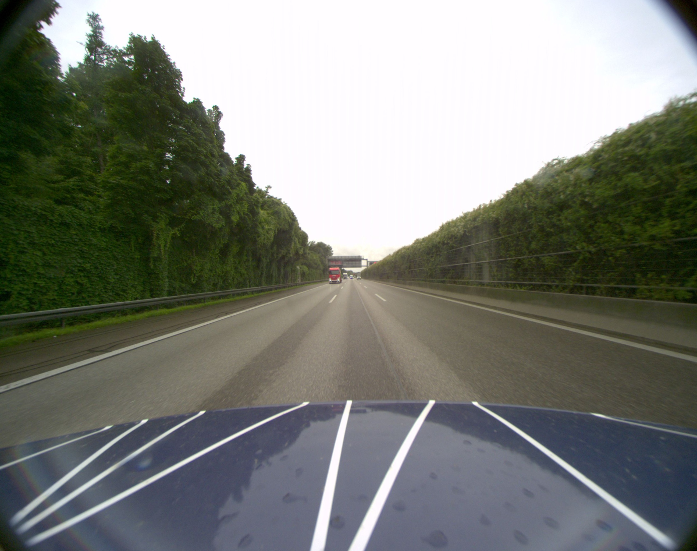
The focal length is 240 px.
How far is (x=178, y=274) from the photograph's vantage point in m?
16.0

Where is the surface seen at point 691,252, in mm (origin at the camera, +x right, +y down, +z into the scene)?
(6931, -521, 4964)

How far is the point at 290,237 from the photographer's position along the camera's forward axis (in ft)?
107

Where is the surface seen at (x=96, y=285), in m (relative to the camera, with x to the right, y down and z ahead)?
(-11.17, 0.31, 10.78)

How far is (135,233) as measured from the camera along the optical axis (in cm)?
1233

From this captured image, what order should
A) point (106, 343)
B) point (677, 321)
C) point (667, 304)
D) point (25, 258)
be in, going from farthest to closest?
point (25, 258)
point (106, 343)
point (667, 304)
point (677, 321)

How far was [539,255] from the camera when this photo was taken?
28.5 feet

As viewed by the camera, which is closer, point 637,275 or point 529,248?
point 637,275

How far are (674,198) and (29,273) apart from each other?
59.6ft

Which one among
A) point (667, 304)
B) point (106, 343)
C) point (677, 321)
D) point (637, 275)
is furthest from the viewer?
point (106, 343)

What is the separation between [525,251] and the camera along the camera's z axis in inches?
366

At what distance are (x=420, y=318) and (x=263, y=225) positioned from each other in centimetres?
2185

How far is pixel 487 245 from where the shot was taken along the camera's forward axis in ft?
41.7

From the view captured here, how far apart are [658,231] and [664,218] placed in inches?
13.7

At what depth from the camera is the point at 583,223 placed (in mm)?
6522

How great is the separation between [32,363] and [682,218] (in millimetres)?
13873

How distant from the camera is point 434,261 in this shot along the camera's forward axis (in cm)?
2012

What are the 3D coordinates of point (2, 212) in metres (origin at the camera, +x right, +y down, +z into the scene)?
(-11.42, -2.17, 8.04)

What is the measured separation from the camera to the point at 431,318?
29.4ft

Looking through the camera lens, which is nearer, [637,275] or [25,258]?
[637,275]

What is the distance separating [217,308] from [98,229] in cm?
632

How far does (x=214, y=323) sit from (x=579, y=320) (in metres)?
11.7
